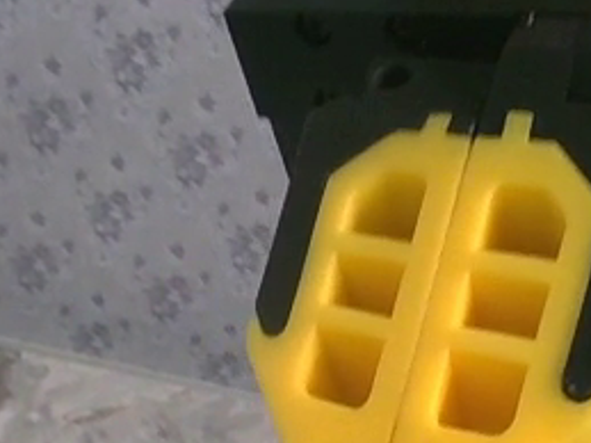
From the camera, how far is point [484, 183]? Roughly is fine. 12 cm from the camera.
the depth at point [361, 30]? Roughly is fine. 15 cm or so.
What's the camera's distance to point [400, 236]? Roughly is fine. Point [400, 236] sits about 13 cm away.
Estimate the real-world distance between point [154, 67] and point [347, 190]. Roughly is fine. That's roughly 56 cm.
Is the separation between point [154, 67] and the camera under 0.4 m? no
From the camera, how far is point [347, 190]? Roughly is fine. The camera is 13 cm from point [347, 190].
